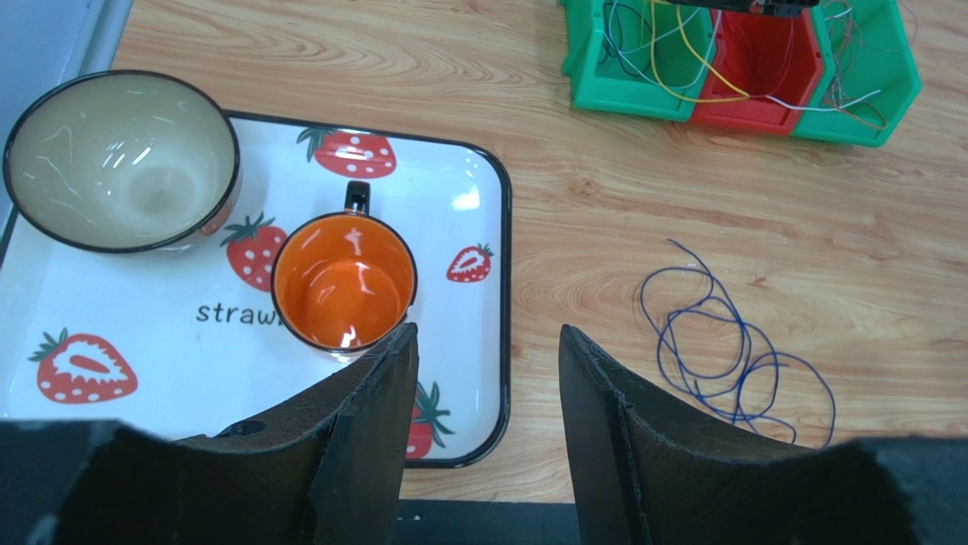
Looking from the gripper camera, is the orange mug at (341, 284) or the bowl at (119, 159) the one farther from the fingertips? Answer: The bowl.
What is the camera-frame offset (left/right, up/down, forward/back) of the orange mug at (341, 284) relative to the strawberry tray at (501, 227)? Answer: Left 0.124 meters, down 0.048 meters, back 0.044 meters.
